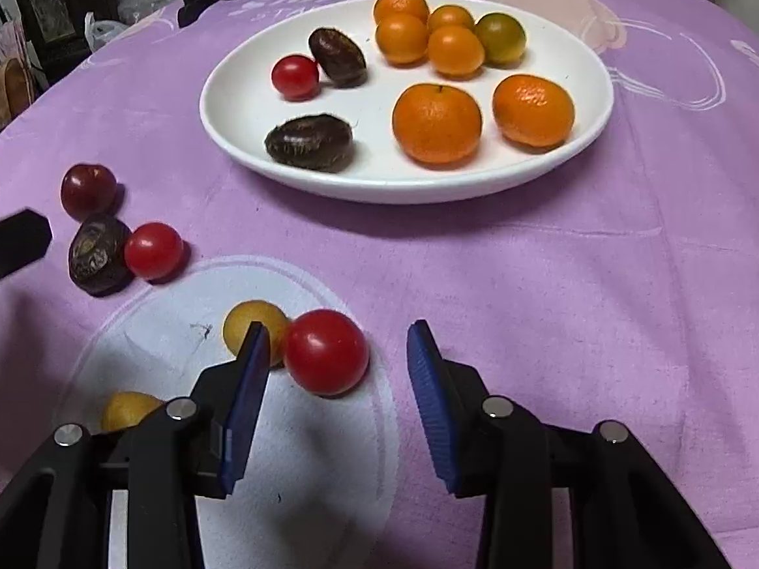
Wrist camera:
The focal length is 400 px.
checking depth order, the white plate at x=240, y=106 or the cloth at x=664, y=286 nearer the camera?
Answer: cloth
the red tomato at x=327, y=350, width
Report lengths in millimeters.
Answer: 28
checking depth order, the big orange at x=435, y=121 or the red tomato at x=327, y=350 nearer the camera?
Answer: red tomato
